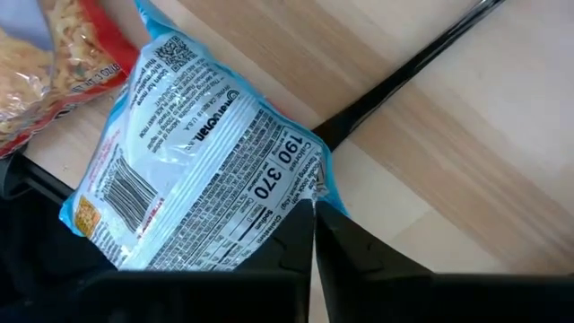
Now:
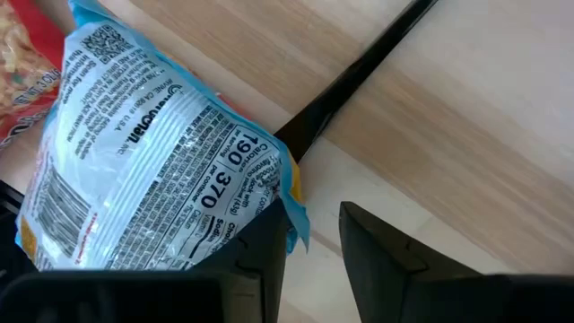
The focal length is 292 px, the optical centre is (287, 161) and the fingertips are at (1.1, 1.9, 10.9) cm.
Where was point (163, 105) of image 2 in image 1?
[225, 110]
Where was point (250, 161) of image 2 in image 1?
[299, 161]
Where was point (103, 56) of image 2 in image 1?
[173, 64]
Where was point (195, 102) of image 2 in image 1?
[250, 106]
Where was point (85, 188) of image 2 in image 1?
[154, 178]
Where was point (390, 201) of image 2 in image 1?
[398, 195]
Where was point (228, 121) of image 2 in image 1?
[276, 123]
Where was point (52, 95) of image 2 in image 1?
[104, 86]
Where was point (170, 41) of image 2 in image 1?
[219, 45]
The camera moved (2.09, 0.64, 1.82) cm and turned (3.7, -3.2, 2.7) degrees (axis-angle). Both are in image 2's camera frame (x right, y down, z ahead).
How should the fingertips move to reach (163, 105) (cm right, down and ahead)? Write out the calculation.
Same point in image 1: (225, 110)
Lens distortion: small
With the camera's turn undone = (225, 110) rotated by (-3.7, 3.2, -2.7) degrees = (240, 132)
Shift in x = 240 − 163 = 77 px
Pixels from centre = 240 − 287 = -47 px
Depth = (focal length × move right − pixels from centre × move ahead) ÷ shift = (292 × 2.09 − (-47) × 1.82) ÷ 77 = (610.28 − (-85.54)) ÷ 77 = 695.82 ÷ 77 = 9.0 cm
Right of the camera = (x − centre x) × depth ÷ focal length = (163 − 287) × 9.0 ÷ 292 = -3.8 cm
Down from the camera = (y − centre y) × depth ÷ focal length = (105 − 161) × 9.0 ÷ 292 = -1.7 cm
From the fingertips = (right, down, depth) − fingertips = (-3.8, -1.7, 9.0) − (1.1, 1.9, 10.9) = (-4.9, -3.6, -1.9) cm
Between the fingers? no
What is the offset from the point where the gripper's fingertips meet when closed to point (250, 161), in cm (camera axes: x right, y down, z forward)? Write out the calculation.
Same point in image 1: (299, 161)
Lens distortion: small
With the camera's turn undone = (299, 161) rotated by (-3.7, 3.2, -2.7) degrees = (316, 179)
Shift in x = 316 − 250 = 66 px
Pixels from centre = 316 − 287 = 29 px
Depth = (focal length × move right − pixels from centre × move ahead) ÷ shift = (292 × 2.09 − 29 × 1.82) ÷ 66 = (610.28 − 52.78) ÷ 66 = 557.5 ÷ 66 = 8.4 cm
Right of the camera = (x − centre x) × depth ÷ focal length = (250 − 287) × 8.4 ÷ 292 = -1.1 cm
Down from the camera = (y − centre y) × depth ÷ focal length = (161 − 161) × 8.4 ÷ 292 = 0.0 cm
From the fingertips = (right, down, depth) − fingertips = (-1.1, 0.0, 8.4) − (1.1, 1.9, 10.9) = (-2.2, -1.9, -2.5) cm
Between the fingers? no
